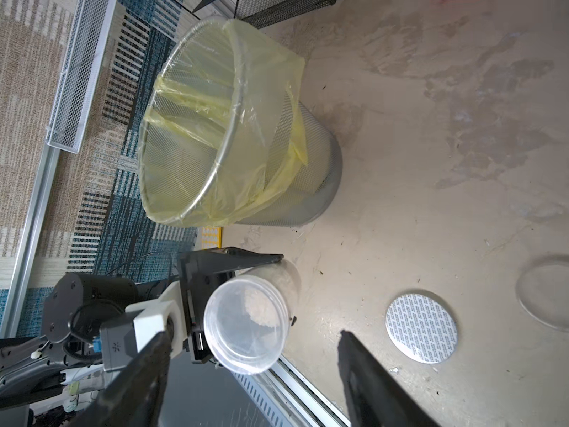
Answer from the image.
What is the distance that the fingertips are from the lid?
62 millimeters
